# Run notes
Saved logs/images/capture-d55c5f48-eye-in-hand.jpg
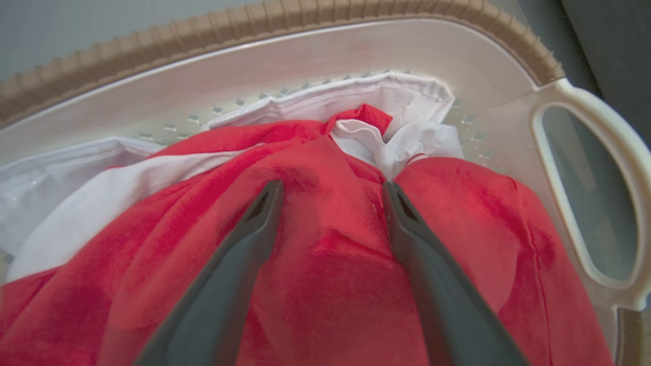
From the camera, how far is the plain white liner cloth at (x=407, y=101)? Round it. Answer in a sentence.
The camera is 16 cm from the plain white liner cloth at (x=407, y=101).
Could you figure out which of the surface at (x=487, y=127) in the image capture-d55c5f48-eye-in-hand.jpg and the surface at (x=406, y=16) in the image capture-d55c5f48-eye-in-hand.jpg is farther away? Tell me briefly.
The surface at (x=487, y=127) in the image capture-d55c5f48-eye-in-hand.jpg, by depth.
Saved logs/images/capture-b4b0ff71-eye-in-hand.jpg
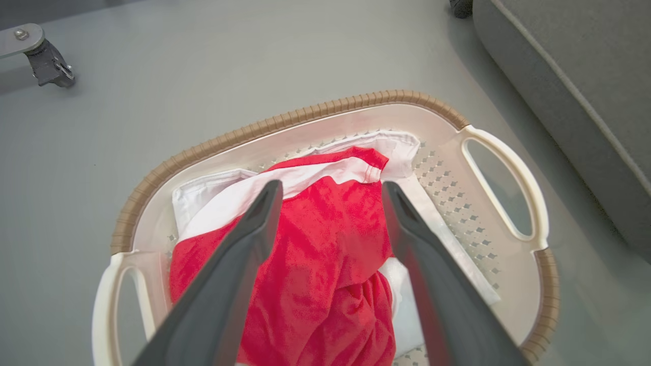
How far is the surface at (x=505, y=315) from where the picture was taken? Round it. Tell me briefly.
Depth: 20 cm.
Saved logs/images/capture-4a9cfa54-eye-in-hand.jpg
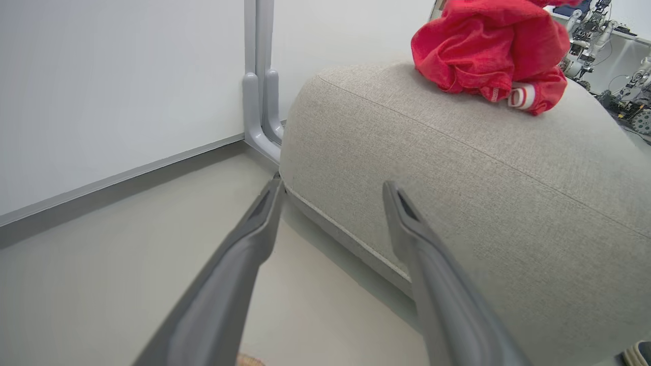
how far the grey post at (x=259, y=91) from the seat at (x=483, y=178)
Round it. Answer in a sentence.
They're about 55 cm apart.
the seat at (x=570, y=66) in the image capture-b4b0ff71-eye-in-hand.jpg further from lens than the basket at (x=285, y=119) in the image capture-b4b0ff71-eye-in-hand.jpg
Yes.
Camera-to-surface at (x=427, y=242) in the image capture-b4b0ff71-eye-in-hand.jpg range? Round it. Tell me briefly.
Roughly 7 cm.
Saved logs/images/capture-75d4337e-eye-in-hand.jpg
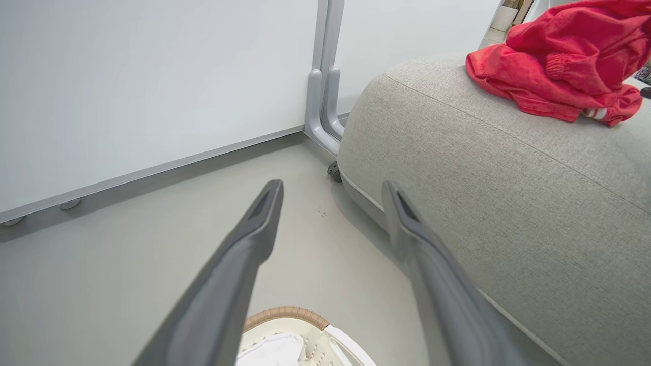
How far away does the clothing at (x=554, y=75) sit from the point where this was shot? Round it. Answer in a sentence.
That's 28 cm.
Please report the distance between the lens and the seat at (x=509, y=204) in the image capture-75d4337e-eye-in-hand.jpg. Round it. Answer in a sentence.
It's roughly 30 cm from the lens.
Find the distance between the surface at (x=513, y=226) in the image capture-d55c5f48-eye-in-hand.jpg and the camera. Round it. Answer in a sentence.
It's roughly 12 cm from the lens.
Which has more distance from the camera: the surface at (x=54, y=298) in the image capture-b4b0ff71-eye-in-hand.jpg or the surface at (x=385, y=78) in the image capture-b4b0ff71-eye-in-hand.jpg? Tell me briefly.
Probably the surface at (x=385, y=78) in the image capture-b4b0ff71-eye-in-hand.jpg.
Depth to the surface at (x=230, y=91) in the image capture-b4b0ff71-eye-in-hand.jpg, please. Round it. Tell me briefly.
38 cm from the camera.
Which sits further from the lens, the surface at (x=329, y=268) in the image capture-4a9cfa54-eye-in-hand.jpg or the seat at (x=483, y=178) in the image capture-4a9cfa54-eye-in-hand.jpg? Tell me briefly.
The surface at (x=329, y=268) in the image capture-4a9cfa54-eye-in-hand.jpg, by depth.
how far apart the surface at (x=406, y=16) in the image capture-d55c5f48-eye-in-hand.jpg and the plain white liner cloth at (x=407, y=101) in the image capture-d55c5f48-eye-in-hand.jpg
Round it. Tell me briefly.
Best guess: 6 cm.
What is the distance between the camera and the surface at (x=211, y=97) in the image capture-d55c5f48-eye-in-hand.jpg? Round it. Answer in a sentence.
The camera is 12 cm from the surface at (x=211, y=97) in the image capture-d55c5f48-eye-in-hand.jpg.
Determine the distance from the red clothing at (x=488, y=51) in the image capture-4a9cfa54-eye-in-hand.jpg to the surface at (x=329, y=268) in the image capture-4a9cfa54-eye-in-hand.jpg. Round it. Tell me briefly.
Approximately 43 cm.
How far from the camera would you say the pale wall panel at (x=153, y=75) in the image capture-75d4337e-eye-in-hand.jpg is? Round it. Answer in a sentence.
It's roughly 42 cm from the lens.
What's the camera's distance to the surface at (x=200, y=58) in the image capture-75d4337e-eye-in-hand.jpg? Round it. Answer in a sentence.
It's about 45 cm away.
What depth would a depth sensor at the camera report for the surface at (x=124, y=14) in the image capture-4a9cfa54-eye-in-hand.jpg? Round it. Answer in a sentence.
That's 36 cm.
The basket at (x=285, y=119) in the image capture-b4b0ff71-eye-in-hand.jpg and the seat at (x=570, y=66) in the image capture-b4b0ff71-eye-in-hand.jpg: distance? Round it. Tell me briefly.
Around 37 cm, point to point.
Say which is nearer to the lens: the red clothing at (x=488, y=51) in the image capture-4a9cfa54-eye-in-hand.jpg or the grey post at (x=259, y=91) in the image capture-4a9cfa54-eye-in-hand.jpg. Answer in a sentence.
It looks like the red clothing is nearer.
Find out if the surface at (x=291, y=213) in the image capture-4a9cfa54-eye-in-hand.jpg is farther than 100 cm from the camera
No.
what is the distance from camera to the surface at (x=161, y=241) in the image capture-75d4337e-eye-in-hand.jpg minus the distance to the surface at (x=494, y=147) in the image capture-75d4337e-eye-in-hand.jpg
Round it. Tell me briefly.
Close to 16 cm.
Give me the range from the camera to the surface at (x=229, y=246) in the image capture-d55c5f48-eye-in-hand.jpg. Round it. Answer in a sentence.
I'd say 7 cm.
